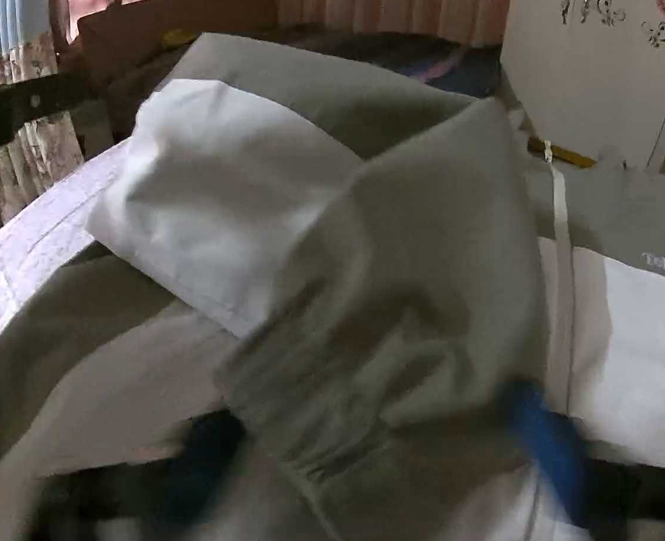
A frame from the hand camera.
How far from the spot at 185,411 is the grey elastic cuff near 321,411? Answer: Around 6.7 cm.
How far back from the lens is the grey elastic cuff near 321,411? Answer: Around 9.2 cm.
Length of the straight line joining the spot at 178,31 and the spot at 223,305? Answer: Around 281.3 cm.
how far away is the spot at 571,491 from the spot at 502,16 Answer: Around 305.1 cm.
